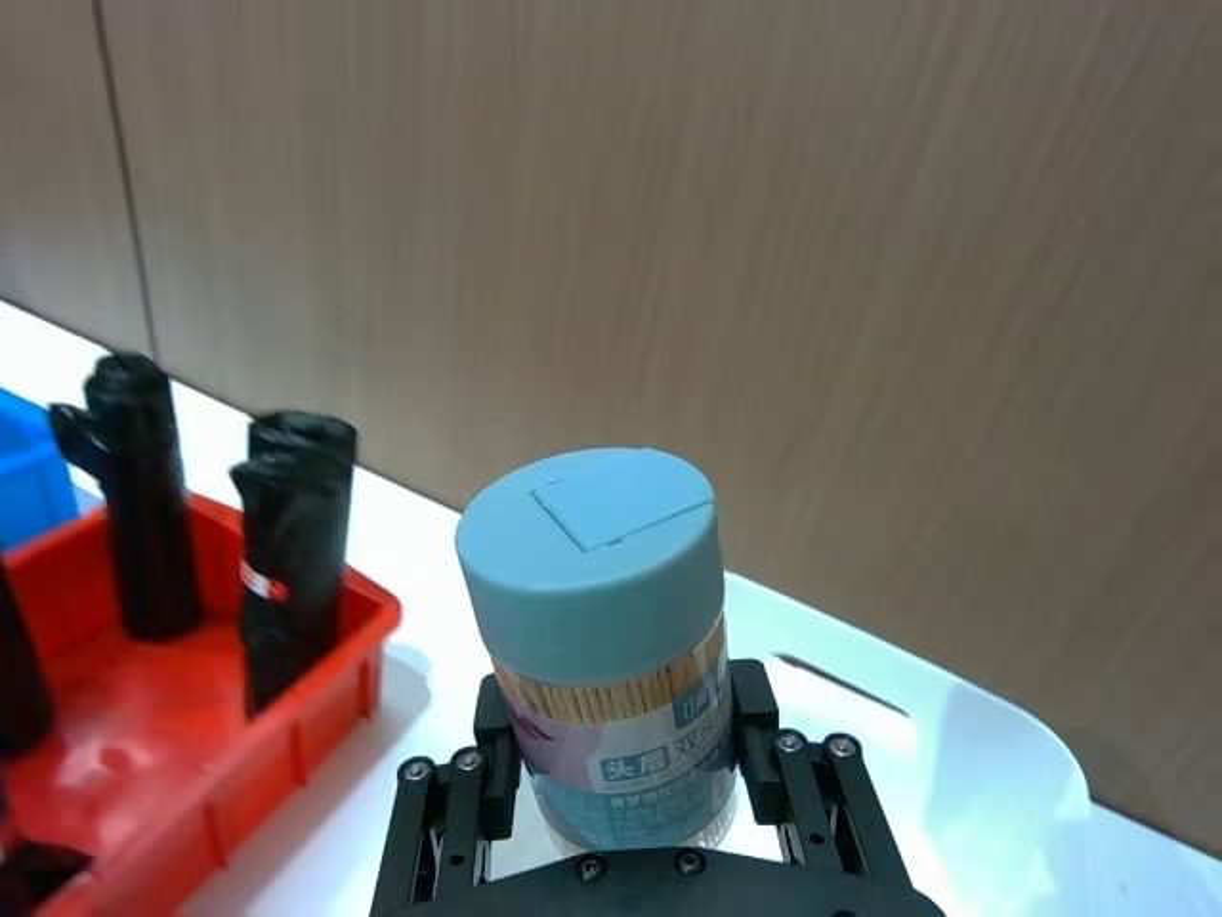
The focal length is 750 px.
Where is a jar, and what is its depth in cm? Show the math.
Position in the image: (587, 549)
Opposite edges: (492, 656), (724, 643)
Size in pixels = sqrt((724 - 492)**2 + (656 - 643)**2) = 232 px
Actual size ~ 4.0 cm
Distance from the camera = focal length * actual size / size in pixels = 750 * 4.0 / 232 = 12.9 cm
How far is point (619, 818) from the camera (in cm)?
13.5
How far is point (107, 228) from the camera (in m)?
0.608
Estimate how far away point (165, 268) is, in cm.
59.9
